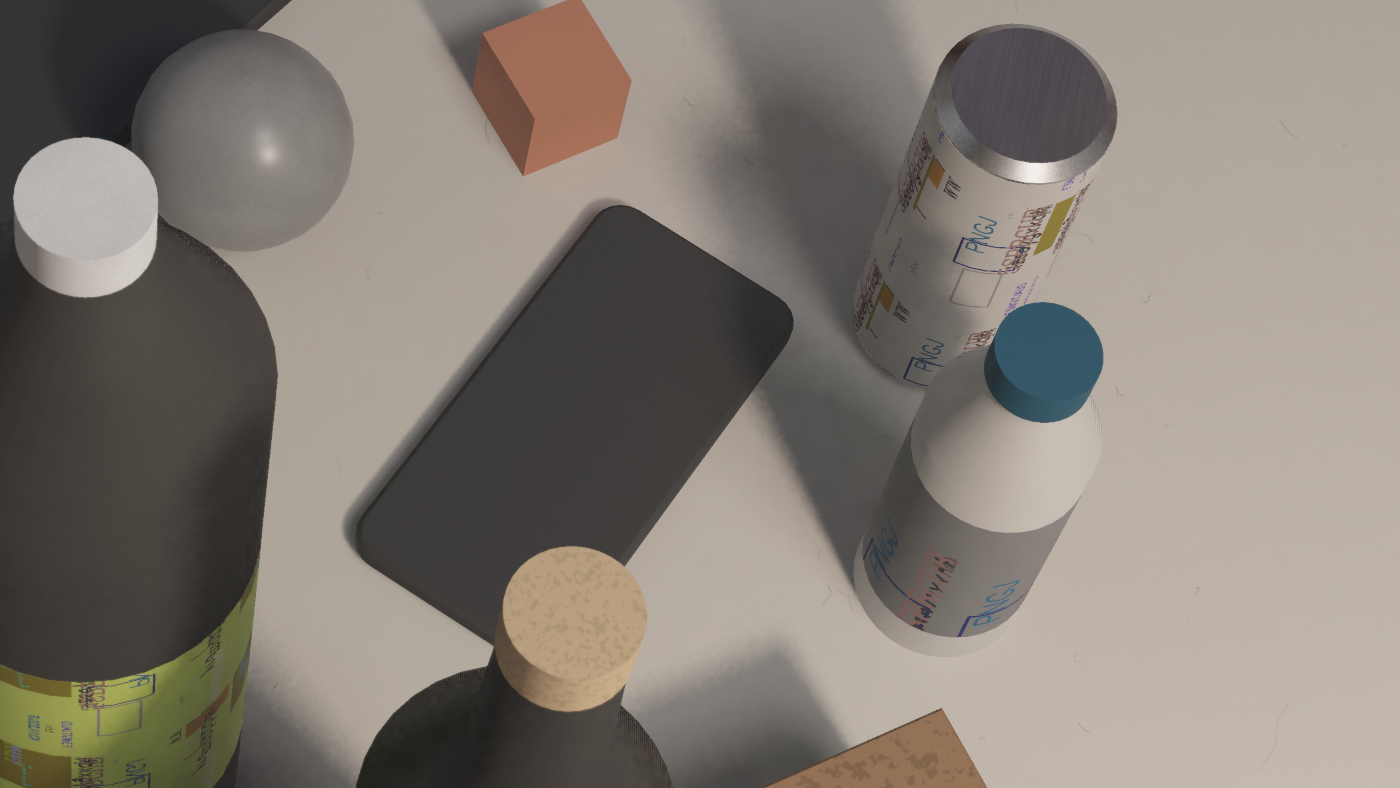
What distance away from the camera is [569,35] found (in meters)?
1.145

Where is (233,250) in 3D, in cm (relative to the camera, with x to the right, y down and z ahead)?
(-14.0, -4.3, 110.9)

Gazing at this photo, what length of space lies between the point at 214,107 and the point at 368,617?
0.156m

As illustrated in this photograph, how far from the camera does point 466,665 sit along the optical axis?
3.540 feet

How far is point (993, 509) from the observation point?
3.333ft

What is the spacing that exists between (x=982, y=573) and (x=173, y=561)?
0.286 meters

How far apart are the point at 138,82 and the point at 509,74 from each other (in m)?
0.116

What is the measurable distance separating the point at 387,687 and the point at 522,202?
17.1 centimetres

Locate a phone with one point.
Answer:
[576,417]

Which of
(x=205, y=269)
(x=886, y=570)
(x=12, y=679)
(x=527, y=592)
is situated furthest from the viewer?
(x=886, y=570)

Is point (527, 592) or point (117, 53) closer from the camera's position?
point (527, 592)

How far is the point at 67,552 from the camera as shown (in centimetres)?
82.8

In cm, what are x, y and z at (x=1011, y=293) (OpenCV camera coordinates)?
(9.2, -3.0, 109.0)

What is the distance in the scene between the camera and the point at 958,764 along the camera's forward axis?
1002 mm

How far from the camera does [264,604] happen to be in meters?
1.079

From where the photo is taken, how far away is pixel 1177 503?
3.740ft

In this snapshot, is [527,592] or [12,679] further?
[12,679]

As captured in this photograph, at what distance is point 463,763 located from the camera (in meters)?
0.815
